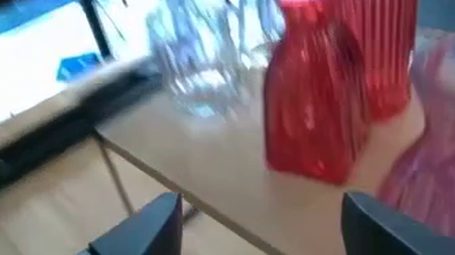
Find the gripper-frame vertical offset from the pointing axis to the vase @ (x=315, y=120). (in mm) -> Move the gripper 21 mm down.
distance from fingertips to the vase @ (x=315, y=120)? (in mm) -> It's 132 mm.
